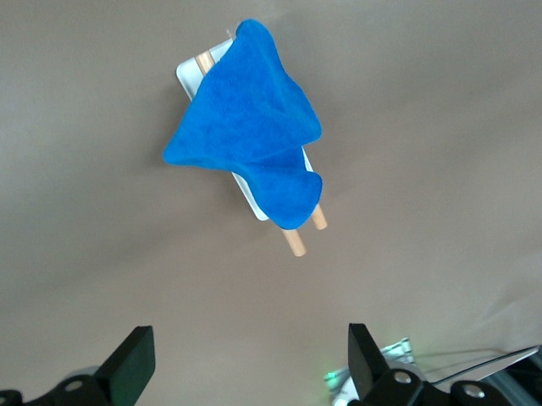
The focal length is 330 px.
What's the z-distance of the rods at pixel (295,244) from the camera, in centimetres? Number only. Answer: 38.2
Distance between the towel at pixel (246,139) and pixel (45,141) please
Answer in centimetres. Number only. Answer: 27.4
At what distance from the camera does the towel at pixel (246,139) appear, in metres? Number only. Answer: 0.304
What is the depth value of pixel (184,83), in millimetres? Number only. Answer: 404
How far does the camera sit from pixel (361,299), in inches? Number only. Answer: 24.2
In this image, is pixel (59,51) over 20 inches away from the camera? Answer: no
